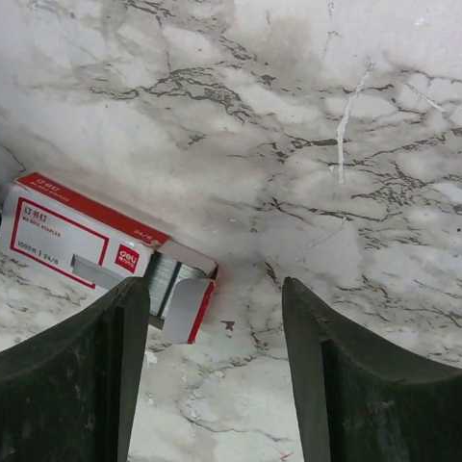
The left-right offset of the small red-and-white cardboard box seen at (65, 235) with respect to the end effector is 6cm left.
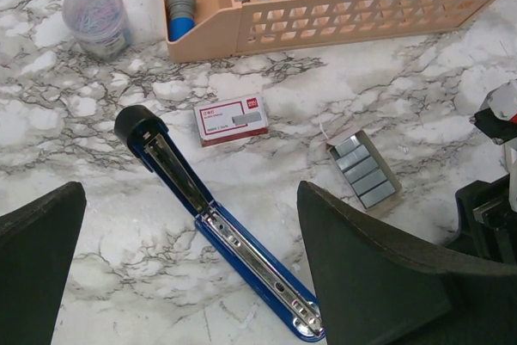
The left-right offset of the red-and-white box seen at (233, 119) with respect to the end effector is 3cm right.
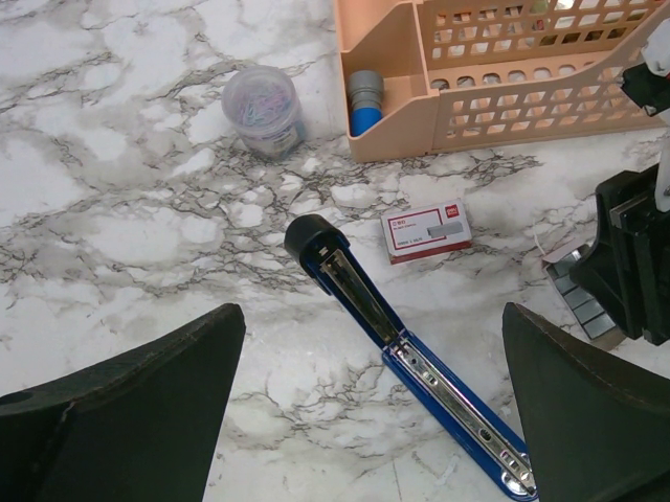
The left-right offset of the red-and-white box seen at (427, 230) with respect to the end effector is 4cm right.
